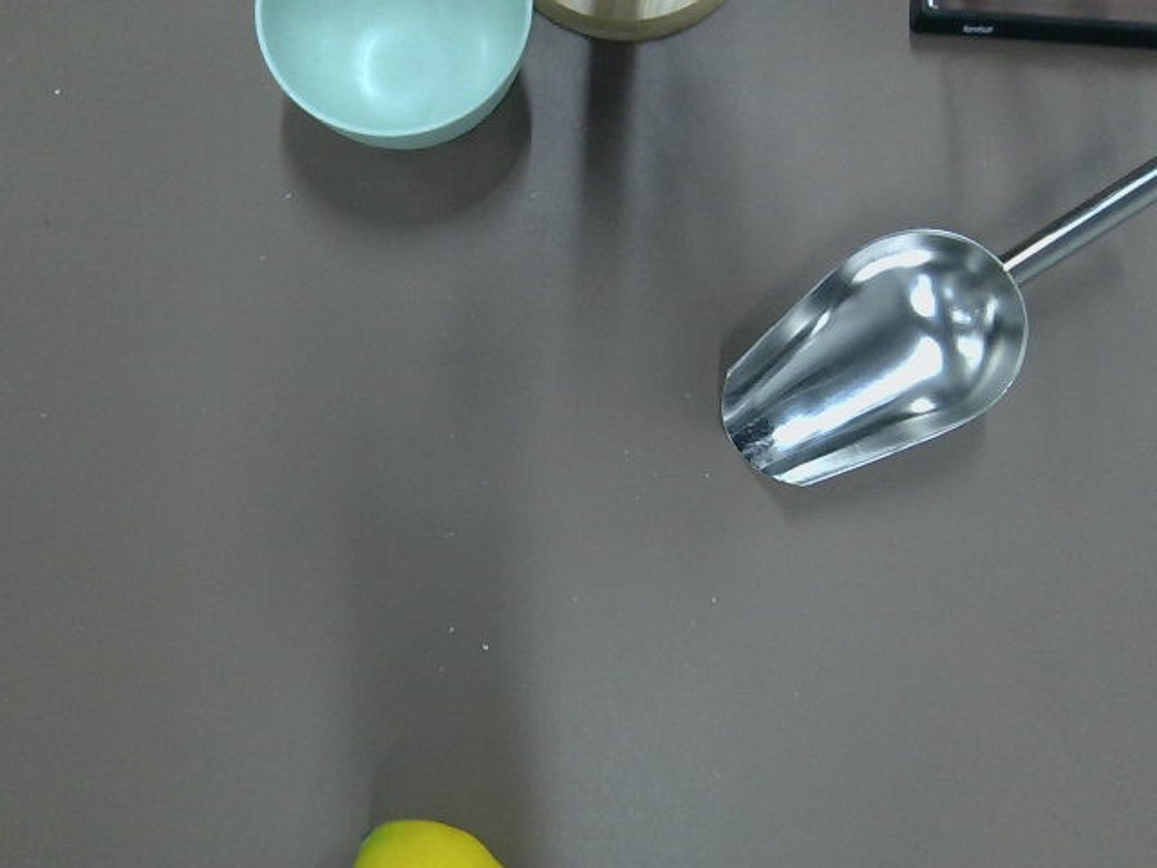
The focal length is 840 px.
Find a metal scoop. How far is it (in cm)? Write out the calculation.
Pixel: (906, 342)
Opposite edges: (909, 232), (993, 400)
Size in the image = √((993 − 909)² + (400 − 232)²) = 188 px
Actual size ≈ 9.0 cm
Depth = focal length × actual size / size in the image = 840 × 9.0 / 188 = 40.2 cm
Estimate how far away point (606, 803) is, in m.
0.414
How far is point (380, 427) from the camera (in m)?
0.436
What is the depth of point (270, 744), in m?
0.419
